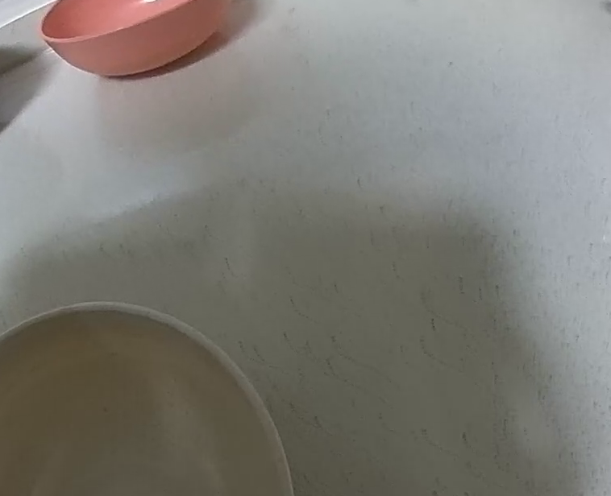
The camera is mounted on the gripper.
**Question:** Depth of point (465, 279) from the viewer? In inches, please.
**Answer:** About 7.6 in

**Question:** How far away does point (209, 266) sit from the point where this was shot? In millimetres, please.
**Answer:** About 206 mm

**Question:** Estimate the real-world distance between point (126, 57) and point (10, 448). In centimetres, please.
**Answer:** About 22.2 cm

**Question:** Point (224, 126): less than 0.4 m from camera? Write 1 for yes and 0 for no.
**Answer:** 1

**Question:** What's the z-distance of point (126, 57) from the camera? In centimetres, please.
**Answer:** About 26.4 cm

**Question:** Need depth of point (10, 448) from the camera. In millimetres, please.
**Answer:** About 132 mm

